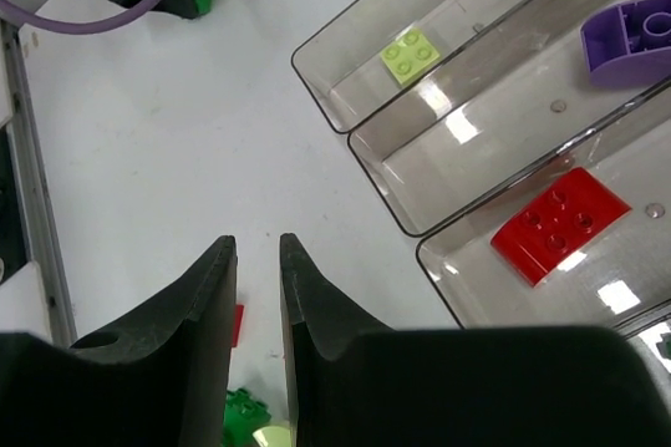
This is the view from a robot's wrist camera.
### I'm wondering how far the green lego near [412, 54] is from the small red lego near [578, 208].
The small red lego near [578, 208] and the green lego near [412, 54] sit about 14.7 cm from each other.

